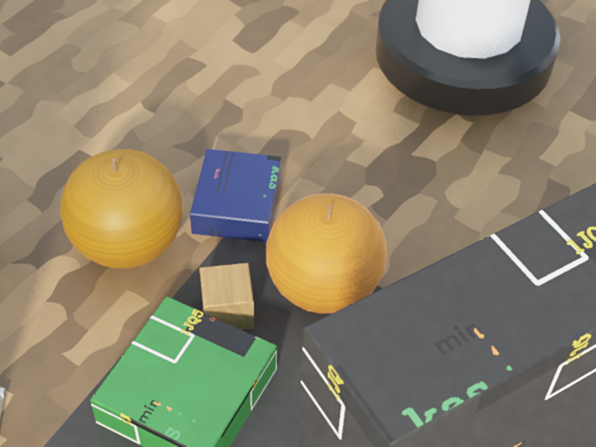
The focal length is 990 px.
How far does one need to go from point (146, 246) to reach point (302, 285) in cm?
10.2

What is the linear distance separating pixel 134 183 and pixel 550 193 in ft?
0.969

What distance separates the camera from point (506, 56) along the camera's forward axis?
74.1 centimetres

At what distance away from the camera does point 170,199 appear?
0.619m

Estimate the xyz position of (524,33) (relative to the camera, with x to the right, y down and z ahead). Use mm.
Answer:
(174, -146, 759)

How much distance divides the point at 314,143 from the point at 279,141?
0.084 feet

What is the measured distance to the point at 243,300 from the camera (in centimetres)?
59.9

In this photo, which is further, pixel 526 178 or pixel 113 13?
pixel 113 13

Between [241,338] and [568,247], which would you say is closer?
[568,247]

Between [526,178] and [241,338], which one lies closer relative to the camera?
[241,338]

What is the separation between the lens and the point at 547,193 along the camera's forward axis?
70.1 centimetres

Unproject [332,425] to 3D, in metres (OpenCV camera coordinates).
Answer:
(0.013, 0.076, 0.373)

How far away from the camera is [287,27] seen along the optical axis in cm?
81.1

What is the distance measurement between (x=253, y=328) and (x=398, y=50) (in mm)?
253

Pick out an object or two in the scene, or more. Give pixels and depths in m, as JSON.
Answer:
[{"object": "cube", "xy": [228, 294], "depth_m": 0.602}, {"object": "box", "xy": [184, 380], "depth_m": 0.565}]

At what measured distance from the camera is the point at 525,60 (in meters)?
0.738

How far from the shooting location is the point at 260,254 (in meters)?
0.660

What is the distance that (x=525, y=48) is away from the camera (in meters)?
0.747
